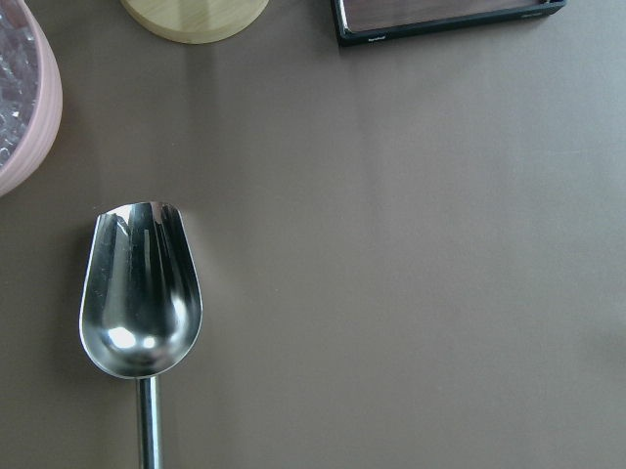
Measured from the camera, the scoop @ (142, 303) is 37.6 cm away.
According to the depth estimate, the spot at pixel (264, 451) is 39.7 cm from the camera.
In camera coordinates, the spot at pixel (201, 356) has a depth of 39.7 cm.
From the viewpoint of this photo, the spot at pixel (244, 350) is 39.9 cm away.
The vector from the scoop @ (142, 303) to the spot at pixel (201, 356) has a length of 6.9 cm.
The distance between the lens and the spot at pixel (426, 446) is 40.3 cm.
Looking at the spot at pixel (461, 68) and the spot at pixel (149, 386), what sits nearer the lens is the spot at pixel (149, 386).
